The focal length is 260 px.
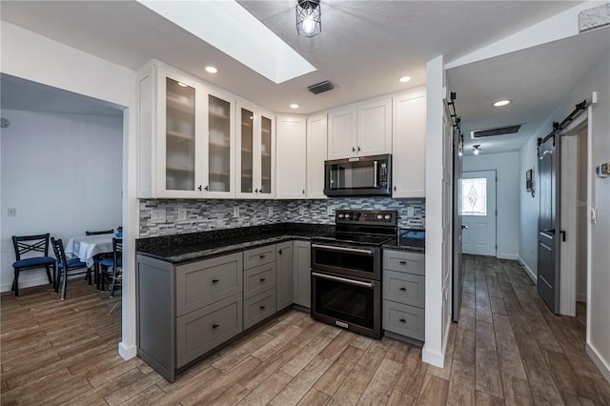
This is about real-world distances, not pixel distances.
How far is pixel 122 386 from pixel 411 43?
10.6 ft

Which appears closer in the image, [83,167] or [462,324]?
[462,324]

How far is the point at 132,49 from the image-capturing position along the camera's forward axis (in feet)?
6.32

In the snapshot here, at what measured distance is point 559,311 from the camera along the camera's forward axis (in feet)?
9.71

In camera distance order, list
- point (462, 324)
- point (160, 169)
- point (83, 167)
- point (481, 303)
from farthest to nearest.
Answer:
point (83, 167) → point (481, 303) → point (462, 324) → point (160, 169)

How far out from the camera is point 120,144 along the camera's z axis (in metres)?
4.89

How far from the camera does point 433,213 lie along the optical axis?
205cm

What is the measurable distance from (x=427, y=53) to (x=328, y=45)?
0.79 metres

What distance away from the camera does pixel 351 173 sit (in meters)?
2.95

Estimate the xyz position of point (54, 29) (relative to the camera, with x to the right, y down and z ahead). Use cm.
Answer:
(-166, -115, 169)

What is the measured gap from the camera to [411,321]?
228 centimetres

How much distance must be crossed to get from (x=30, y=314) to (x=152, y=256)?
7.82 feet

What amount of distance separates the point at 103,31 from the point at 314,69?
1.53m

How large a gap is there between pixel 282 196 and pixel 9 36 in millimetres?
2513

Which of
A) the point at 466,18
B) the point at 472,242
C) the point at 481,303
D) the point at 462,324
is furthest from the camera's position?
the point at 472,242

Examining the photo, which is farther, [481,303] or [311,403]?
[481,303]

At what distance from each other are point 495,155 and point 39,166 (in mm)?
8844

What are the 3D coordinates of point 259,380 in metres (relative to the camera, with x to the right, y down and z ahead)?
(-0.33, 1.31, 1.89)

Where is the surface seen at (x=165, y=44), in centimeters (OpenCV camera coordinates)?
(-101, -115, 186)

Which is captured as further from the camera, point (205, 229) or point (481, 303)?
point (481, 303)

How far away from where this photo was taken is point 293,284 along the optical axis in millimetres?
3049

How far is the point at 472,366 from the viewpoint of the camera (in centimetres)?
204

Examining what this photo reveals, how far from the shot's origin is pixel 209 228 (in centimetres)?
283
